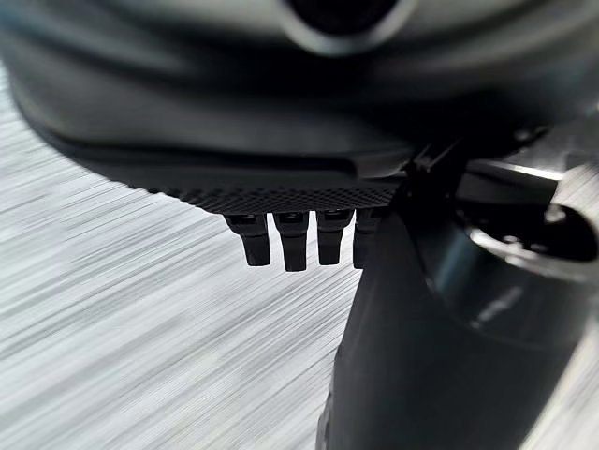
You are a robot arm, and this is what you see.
lens-to-spot at pixel (257, 256) distance: 16.9 centimeters.
depth to the spot at pixel (175, 296): 52.4 centimeters.
distance between the spot at pixel (257, 256) and the spot at pixel (237, 193): 10.7 centimeters.
the spot at pixel (112, 97) z distance from camera: 4.4 centimeters.
depth of the spot at pixel (237, 193): 6.5 centimeters.
